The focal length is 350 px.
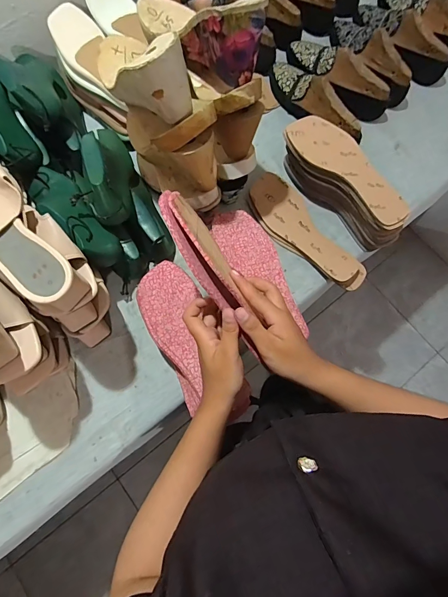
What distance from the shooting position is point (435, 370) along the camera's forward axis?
1.331m

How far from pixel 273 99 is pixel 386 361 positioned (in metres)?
1.040

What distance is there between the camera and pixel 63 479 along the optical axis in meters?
0.521

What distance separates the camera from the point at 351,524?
0.209 meters

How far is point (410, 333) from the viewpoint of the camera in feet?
4.484

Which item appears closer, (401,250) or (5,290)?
(5,290)

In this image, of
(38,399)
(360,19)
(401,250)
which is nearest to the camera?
(38,399)

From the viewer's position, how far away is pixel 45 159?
604 mm

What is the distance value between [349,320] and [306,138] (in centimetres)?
93.4

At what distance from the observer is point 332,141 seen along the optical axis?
23.33 inches

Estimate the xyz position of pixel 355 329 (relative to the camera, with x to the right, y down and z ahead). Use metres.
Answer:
(0.517, 0.123, 1.376)

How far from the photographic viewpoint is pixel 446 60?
0.700m

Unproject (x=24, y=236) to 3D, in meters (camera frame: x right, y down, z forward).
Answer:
(-0.218, -0.068, 0.384)

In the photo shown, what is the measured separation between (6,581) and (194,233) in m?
1.316

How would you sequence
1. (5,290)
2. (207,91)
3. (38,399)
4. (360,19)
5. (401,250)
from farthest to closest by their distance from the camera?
(401,250), (360,19), (38,399), (207,91), (5,290)

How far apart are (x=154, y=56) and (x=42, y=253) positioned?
231 millimetres

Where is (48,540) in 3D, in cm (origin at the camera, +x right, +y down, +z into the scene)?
(-58.8, 81.2, 117.5)

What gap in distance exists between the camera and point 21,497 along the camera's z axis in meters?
0.509

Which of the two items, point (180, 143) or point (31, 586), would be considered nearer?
point (180, 143)

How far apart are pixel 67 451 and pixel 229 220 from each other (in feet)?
1.438

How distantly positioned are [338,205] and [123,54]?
41.6cm

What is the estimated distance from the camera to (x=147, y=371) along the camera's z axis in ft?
1.888

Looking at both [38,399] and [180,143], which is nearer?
[180,143]
